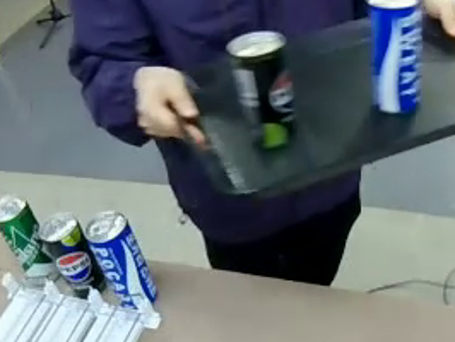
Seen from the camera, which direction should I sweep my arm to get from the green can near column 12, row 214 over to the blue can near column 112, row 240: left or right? right
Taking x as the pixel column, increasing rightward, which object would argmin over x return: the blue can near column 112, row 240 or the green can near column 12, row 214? the green can
